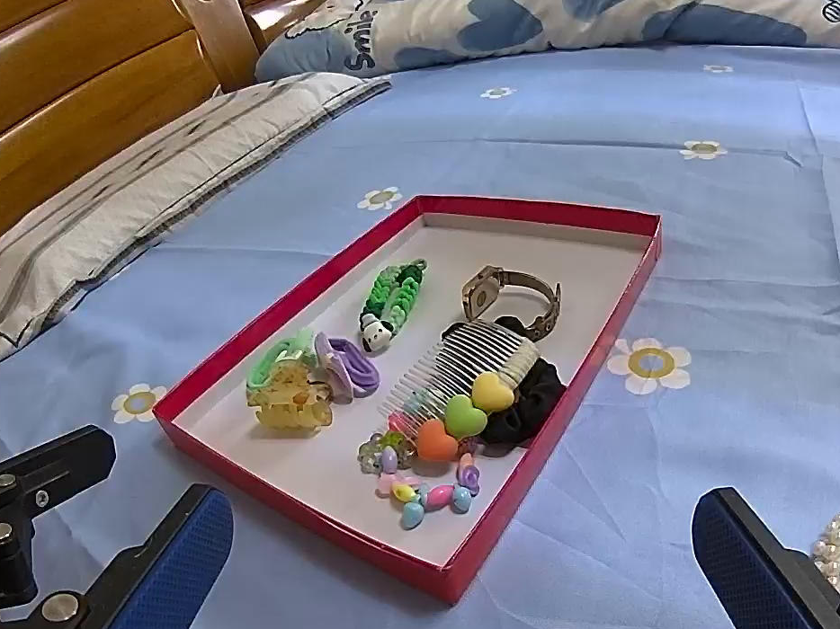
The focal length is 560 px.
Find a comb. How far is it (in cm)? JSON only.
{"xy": [479, 347], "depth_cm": 28.2}
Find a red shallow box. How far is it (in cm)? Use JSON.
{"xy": [599, 253], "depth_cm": 38.5}
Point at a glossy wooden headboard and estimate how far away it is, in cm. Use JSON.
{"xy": [114, 39], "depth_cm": 83.0}
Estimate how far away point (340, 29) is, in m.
0.949
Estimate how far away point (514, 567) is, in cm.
20.8
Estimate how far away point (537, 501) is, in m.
0.233
